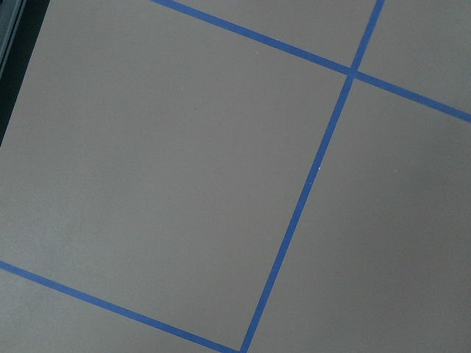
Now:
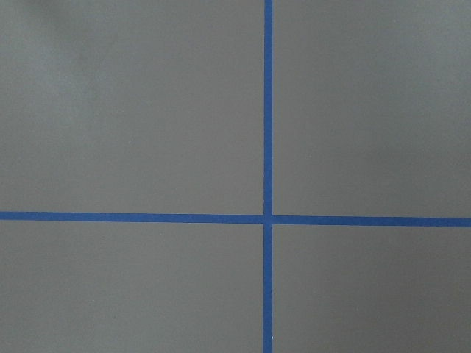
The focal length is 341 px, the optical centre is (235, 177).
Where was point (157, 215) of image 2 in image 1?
[259, 34]
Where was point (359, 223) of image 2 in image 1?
[426, 104]
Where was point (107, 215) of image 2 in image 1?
[215, 18]
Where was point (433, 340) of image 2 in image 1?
[443, 215]
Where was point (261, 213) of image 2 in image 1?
[349, 66]
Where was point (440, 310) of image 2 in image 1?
[459, 195]
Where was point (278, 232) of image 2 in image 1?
[357, 86]
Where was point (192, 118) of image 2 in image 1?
out of view
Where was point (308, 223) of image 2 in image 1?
[384, 89]
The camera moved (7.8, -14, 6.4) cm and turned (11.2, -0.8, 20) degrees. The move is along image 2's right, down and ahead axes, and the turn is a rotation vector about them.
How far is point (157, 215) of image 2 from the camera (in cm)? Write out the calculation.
Same point in image 1: (259, 34)
Lens distortion: small
Corrected for the turn = (259, 34) rotated by (-11.2, 0.8, -20) degrees = (226, 106)
Shift in y = 106 - 215 = -109 px
Pixels from centre = 106 - 177 = -71 px
Depth = (focal length · move down - pixels from centre · move ahead) / shift = (341 · (-14) - (-71) · 6.4) / (-109) = (-4774 - (-454.4)) / (-109) = -4319.6 / (-109) = 39.6 cm
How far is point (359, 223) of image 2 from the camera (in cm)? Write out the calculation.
Same point in image 1: (426, 104)
Lens distortion: small
Corrected for the turn = (426, 104) rotated by (-11.2, 0.8, -20) degrees = (400, 111)
Shift in y = 111 - 223 = -112 px
Pixels from centre = 111 - 177 = -66 px
Depth = (focal length · move down - pixels from centre · move ahead) / shift = (341 · (-14) - (-66) · 6.4) / (-112) = (-4774 - (-422.4)) / (-112) = -4351.6 / (-112) = 38.9 cm
